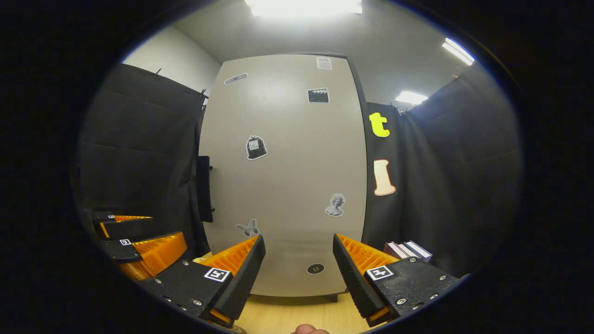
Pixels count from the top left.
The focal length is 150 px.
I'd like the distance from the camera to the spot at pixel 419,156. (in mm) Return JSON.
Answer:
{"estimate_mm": 788}
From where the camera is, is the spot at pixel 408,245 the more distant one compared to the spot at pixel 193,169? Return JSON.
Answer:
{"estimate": false}
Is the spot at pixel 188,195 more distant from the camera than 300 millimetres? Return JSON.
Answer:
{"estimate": true}
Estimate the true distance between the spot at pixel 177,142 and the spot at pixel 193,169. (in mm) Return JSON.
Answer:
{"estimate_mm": 222}
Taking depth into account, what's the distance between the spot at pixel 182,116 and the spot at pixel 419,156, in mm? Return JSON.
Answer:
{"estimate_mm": 1573}
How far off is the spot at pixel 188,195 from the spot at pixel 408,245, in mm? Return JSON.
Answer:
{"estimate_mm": 1093}
